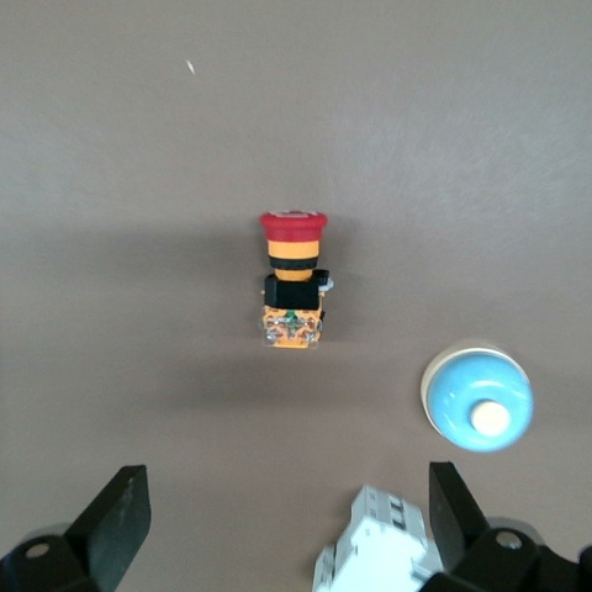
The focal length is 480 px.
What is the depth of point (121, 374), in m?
0.32
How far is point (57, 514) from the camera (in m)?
0.35
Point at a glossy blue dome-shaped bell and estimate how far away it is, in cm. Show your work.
Position in the image: (477, 397)
Edge pixels: (422, 398), (532, 398)
Apparent size = 532 - 422 = 110 px
Physical size ≈ 6.2 cm
Distance from the camera = focal length × physical size / apparent size = 480 × 6.2 / 110 = 27.1 cm
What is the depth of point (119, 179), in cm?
29.5
